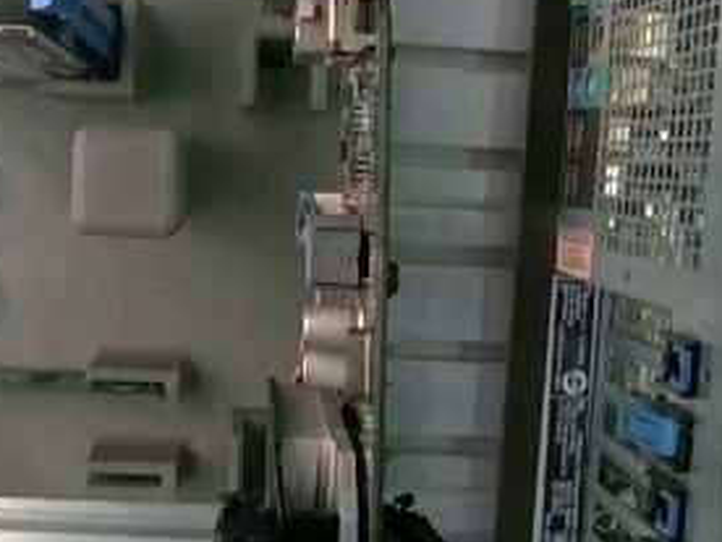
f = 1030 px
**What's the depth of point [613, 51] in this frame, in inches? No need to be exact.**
14 in

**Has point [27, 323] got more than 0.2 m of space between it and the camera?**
yes

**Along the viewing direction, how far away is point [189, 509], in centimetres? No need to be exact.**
43 cm

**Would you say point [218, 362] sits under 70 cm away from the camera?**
yes

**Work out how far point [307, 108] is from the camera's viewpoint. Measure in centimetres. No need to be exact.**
41 cm

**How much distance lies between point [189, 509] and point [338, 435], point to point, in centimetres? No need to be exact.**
30 cm

